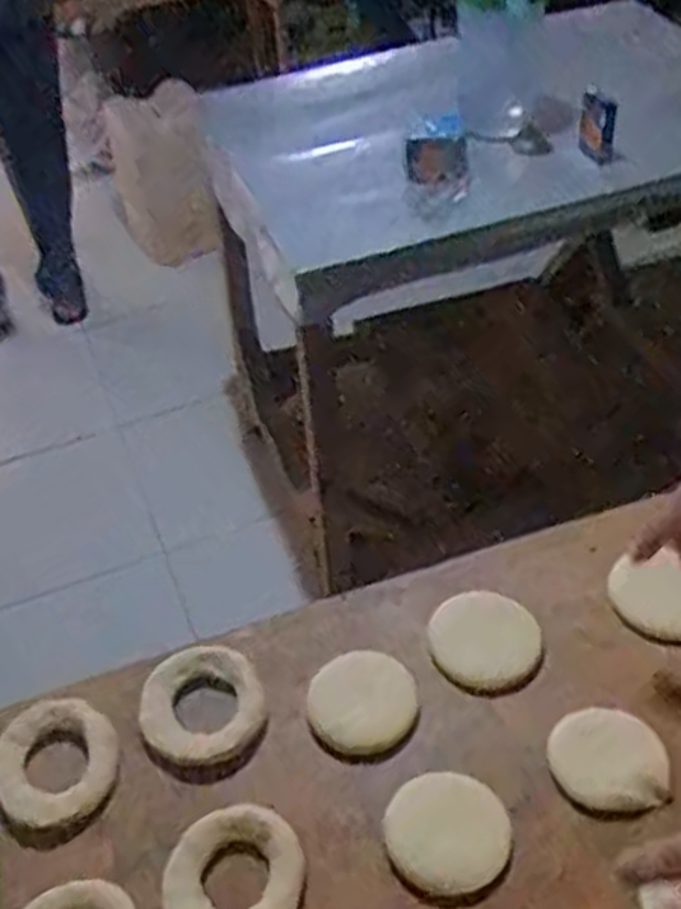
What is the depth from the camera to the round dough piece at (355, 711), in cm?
60.6
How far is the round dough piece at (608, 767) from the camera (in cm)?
56.8
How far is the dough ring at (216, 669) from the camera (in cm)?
60.6
